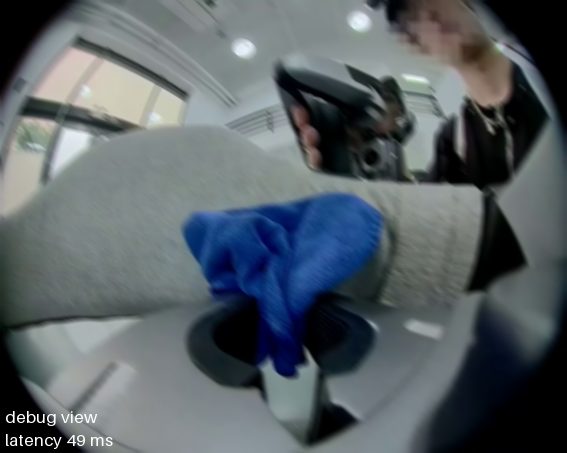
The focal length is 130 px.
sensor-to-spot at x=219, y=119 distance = 3.34 m
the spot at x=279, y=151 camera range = 3.21 m
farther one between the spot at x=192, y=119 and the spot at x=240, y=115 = the spot at x=240, y=115
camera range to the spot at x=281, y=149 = 3.03 m
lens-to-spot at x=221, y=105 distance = 3.29 m
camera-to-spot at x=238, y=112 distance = 3.37 m
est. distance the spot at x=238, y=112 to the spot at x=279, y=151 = 2.08 m
